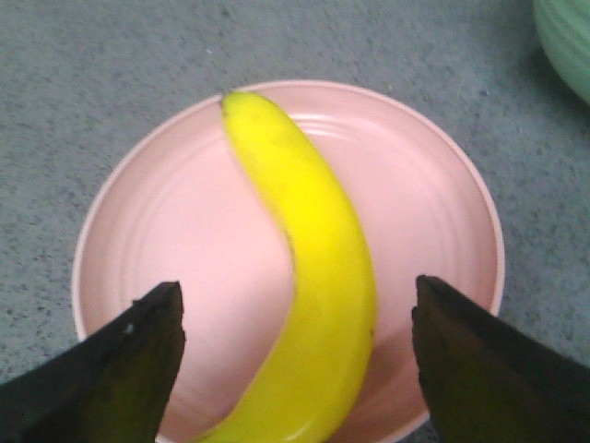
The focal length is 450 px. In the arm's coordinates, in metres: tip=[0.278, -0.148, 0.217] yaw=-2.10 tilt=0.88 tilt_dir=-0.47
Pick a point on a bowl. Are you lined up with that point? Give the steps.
Bowl: at (567, 38)
Going straight down, the gripper lands at: (299, 370)
Offset right in the image: about 0.130 m
Offset up in the image: about 0.154 m
Image right, in the arm's axes = (cos(yaw), sin(yaw)) = (cos(-2.10), sin(-2.10)) = (-0.505, -0.863)
Image up, in the arm's axes = (-sin(yaw), cos(yaw)) = (0.863, -0.505)
Move = offset right * image right + offset up * image up = 0.130 * (-0.505, -0.863) + 0.154 * (0.863, -0.505) = (0.067, -0.190) m
Target = tip + move = (0.278, -0.148) + (0.067, -0.190) = (0.345, -0.338) m
Length of the move = sqrt(0.067^2 + (-0.190)^2) = 0.201 m
Lined up (within 0.02 m)? 0.201 >= 0.02, so no
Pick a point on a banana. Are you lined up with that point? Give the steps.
Banana: at (318, 268)
Going straight down, the gripper lands at: (299, 370)
Offset right in the image: about 0.007 m
Offset up in the image: about 0.039 m
Image right, in the arm's axes = (cos(yaw), sin(yaw)) = (cos(-2.10), sin(-2.10)) = (-0.505, -0.863)
Image up, in the arm's axes = (-sin(yaw), cos(yaw)) = (0.863, -0.505)
Move = offset right * image right + offset up * image up = 0.007 * (-0.505, -0.863) + 0.039 * (0.863, -0.505) = (0.030, -0.026) m
Target = tip + move = (0.278, -0.148) + (0.030, -0.026) = (0.308, -0.174) m
Length of the move = sqrt(0.030^2 + (-0.026)^2) = 0.040 m
Lined up (within 0.02 m)? 0.040 >= 0.02, so no
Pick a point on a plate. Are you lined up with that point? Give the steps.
Plate: at (176, 232)
Going straight down, the gripper lands at: (299, 370)
Offset right in the image: about -0.069 m
Offset up in the image: about 0.078 m
Image right, in the arm's axes = (cos(yaw), sin(yaw)) = (cos(-2.10), sin(-2.10)) = (-0.505, -0.863)
Image up, in the arm's axes = (-sin(yaw), cos(yaw)) = (0.863, -0.505)
Move = offset right * image right + offset up * image up = -0.069 * (-0.505, -0.863) + 0.078 * (0.863, -0.505) = (0.102, 0.020) m
Target = tip + move = (0.278, -0.148) + (0.102, 0.020) = (0.380, -0.128) m
Length of the move = sqrt(0.102^2 + 0.020^2) = 0.104 m
Lined up (within 0.02 m)? 0.104 >= 0.02, so no
